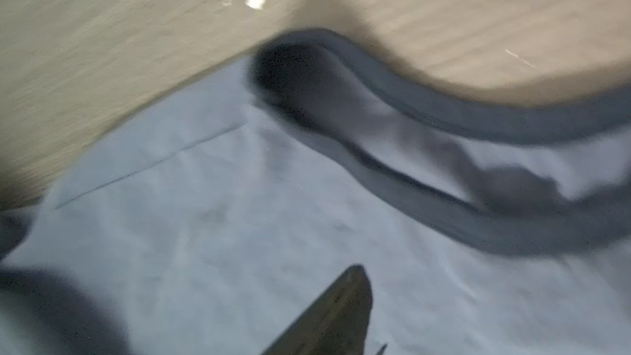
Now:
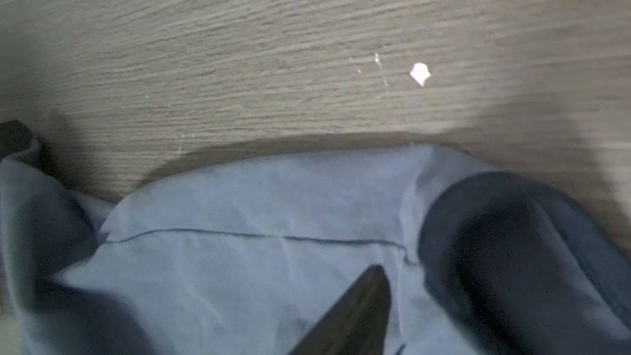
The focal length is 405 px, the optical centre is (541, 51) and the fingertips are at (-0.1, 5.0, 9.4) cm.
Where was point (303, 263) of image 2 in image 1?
[199, 165]
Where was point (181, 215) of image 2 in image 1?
[102, 172]
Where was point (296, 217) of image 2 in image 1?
[188, 130]
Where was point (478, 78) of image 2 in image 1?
out of view
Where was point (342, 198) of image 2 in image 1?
[217, 101]
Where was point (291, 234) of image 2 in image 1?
[186, 145]
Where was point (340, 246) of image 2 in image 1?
[220, 136]
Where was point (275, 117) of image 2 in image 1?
[166, 73]
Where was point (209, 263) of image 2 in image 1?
[129, 203]
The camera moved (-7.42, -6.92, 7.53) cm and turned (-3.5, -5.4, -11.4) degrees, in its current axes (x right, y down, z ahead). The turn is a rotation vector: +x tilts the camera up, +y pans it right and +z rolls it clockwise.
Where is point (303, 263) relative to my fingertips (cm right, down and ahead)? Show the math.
Match in image 1: (199, 165)
Lens distortion: small
Without the rotation = (199, 165) rotated by (3.5, 5.4, 11.4) degrees = (251, 72)
Parallax in y = 72 - 263 = -191 px
Pixels from centre = 72 - 51 = 21 px
Depth = (focal length * move down - pixels from centre * move ahead) / parallax = (405 * (-6.92) - 21 * 7.53) / (-191) = (-2802.6 - 158.13) / (-191) = -2960.73 / (-191) = 15.5 cm
Right of the camera ≈ -9.1 cm
Down from the camera ≈ 7.6 cm
Offset = (right, down, depth) - fingertips = (-9.1, 7.6, 15.5) - (-0.1, 5.0, 9.4) = (-9.0, 2.6, 6.1) cm
Between the fingers? no
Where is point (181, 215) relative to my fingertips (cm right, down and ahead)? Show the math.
Match in image 1: (102, 172)
Lens distortion: small
Without the rotation = (102, 172) rotated by (3.5, 5.4, 11.4) degrees = (170, 60)
Parallax in y = 60 - 215 = -155 px
Pixels from centre = 60 - 51 = 9 px
Depth = (focal length * move down - pixels from centre * move ahead) / parallax = (405 * (-6.92) - 9 * 7.53) / (-155) = (-2802.6 - 67.77) / (-155) = -2870.37 / (-155) = 18.5 cm
Right of the camera ≈ -16.5 cm
Down from the camera ≈ 7.0 cm
Offset = (right, down, depth) - fingertips = (-16.5, 7.0, 18.5) - (-0.1, 5.0, 9.4) = (-16.4, 2.0, 9.1) cm
Between the fingers? no
